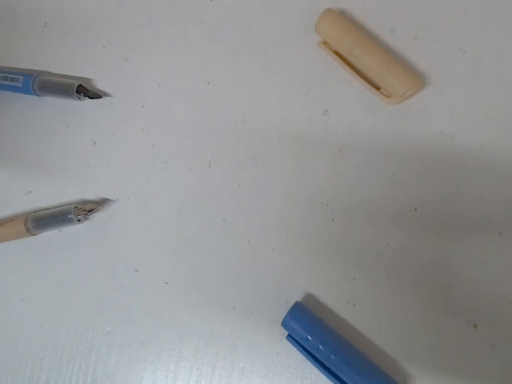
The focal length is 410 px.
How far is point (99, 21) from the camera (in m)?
0.238
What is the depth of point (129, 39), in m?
0.231
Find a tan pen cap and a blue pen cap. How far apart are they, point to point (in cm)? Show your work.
Tan pen cap: pixel (347, 42), depth ≈ 19.2 cm
Blue pen cap: pixel (347, 367), depth ≈ 17.0 cm
Gap across the image ≈ 13.5 cm
Depth gap = 19.2 - 17.0 = 2.2 cm
Distance = sqrt(gap across the image^2 + depth gap^2) = sqrt(13.5^2 + 2.2^2) = 13.7 cm
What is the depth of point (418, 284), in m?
0.178
